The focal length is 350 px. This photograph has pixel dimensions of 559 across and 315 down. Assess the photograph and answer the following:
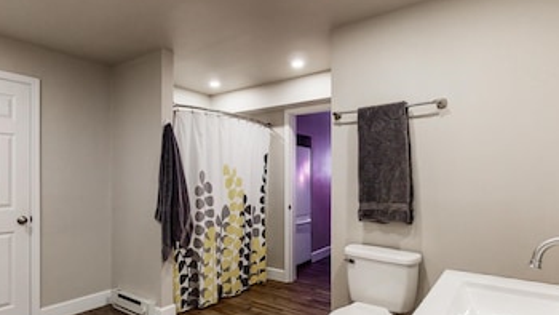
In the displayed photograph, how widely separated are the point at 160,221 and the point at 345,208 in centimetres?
149

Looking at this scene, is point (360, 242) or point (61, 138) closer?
point (360, 242)

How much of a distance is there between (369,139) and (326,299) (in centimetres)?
190

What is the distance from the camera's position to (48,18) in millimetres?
2362

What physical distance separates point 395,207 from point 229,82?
8.08ft

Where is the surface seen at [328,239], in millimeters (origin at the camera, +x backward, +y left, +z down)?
(-5398, -746, 1299)

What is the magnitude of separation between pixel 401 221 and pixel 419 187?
23 centimetres

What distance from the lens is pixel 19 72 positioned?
8.79 feet

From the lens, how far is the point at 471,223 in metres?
1.96

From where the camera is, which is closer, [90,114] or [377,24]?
[377,24]

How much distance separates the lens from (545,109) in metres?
1.83

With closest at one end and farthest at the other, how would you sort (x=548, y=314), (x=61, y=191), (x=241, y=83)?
1. (x=548, y=314)
2. (x=61, y=191)
3. (x=241, y=83)

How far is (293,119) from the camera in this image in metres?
4.09

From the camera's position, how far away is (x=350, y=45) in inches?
97.5

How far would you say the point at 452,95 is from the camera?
6.79 ft

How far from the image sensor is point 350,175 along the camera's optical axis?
237 centimetres

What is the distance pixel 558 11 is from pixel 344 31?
3.75 feet

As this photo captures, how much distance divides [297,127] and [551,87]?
9.70ft

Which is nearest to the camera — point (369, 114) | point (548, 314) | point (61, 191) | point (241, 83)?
point (548, 314)

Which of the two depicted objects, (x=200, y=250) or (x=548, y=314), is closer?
(x=548, y=314)

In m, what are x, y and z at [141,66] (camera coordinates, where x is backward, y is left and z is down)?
(-3.04, 1.20, -0.77)

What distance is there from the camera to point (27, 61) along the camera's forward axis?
107 inches

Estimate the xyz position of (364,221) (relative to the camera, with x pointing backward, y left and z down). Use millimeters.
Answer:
(-2270, -549, 427)
